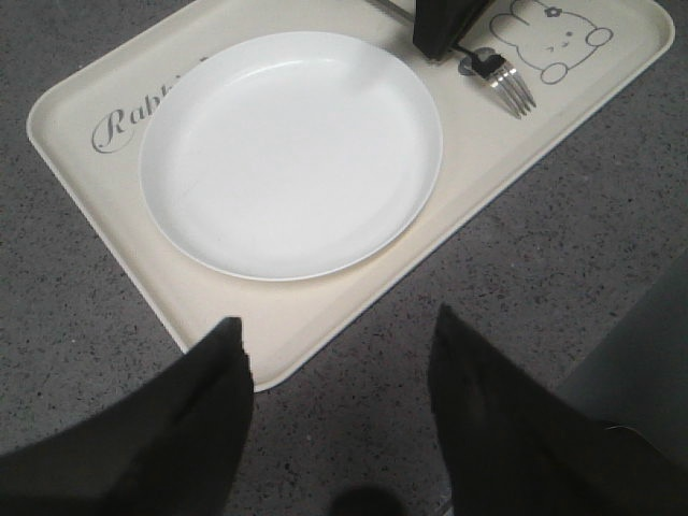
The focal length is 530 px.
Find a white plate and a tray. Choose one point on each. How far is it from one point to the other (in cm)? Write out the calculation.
White plate: at (292, 151), depth ≈ 33.9 cm
Tray: at (87, 123), depth ≈ 36.8 cm
Difference in the image plane ≈ 14.7 cm
Depth difference = 36.8 − 33.9 = 2.9 cm
Total distance = √(difference in the image plane² + depth difference²) = √(14.7² + 2.9²) = 15.0 cm
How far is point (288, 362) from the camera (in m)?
0.28
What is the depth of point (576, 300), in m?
0.28
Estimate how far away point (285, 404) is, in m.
0.27
